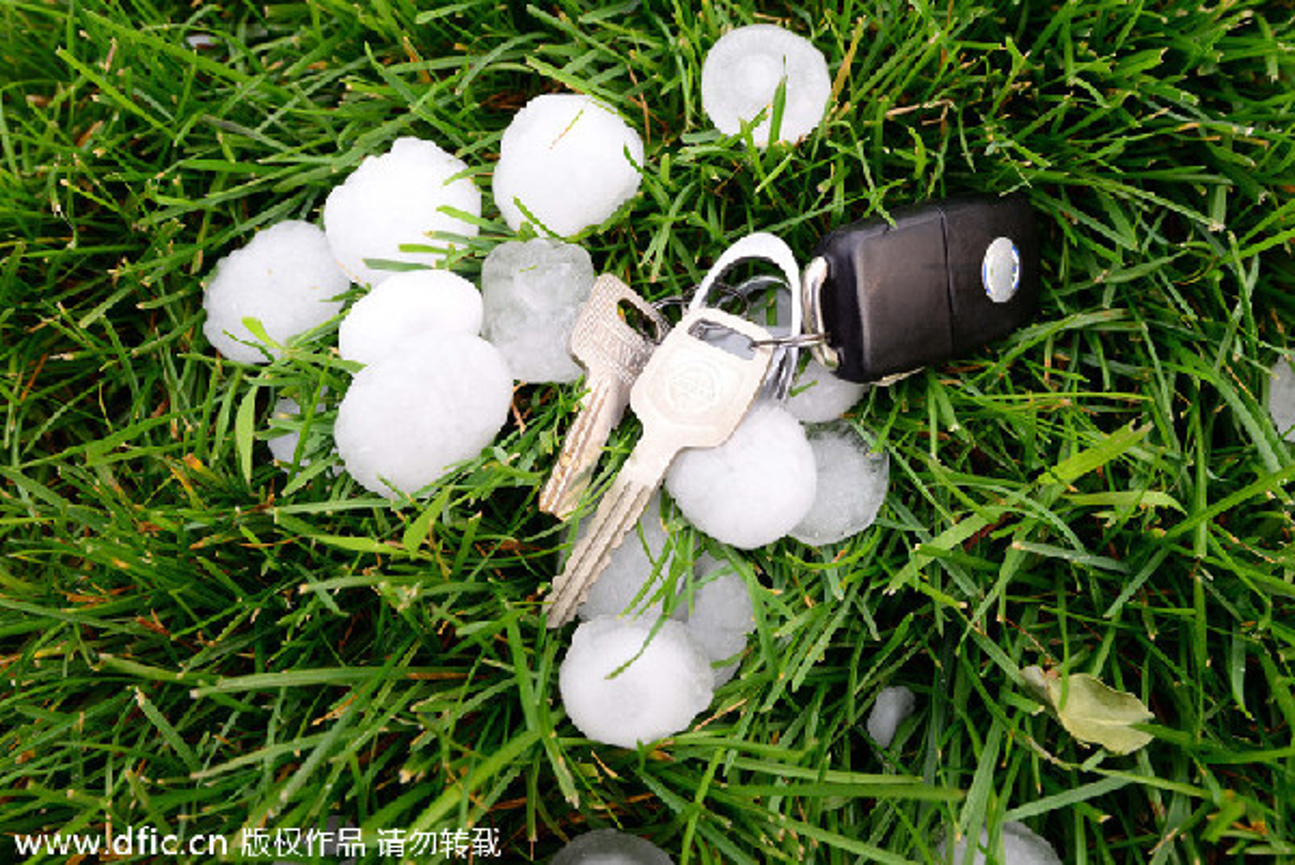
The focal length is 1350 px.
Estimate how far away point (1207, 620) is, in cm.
30.7
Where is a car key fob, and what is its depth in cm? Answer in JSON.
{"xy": [922, 285], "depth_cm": 29.7}
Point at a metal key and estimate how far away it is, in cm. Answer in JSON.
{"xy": [670, 426], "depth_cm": 29.6}
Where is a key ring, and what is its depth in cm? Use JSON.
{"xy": [786, 281], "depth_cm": 31.0}
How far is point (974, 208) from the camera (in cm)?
30.3
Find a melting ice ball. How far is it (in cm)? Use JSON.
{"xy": [421, 413], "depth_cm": 28.7}
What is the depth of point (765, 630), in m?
0.297
